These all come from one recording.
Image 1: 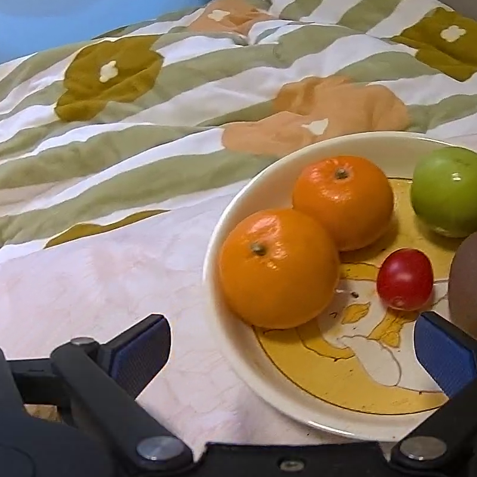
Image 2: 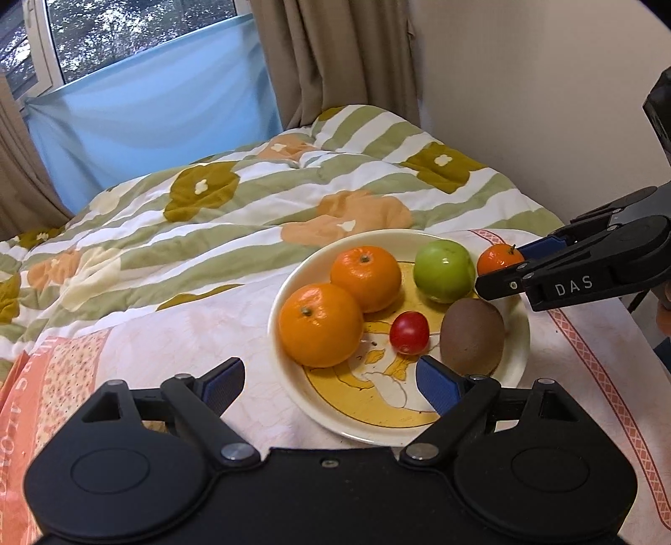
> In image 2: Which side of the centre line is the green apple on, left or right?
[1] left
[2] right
2
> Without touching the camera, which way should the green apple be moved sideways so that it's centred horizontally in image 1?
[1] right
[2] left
2
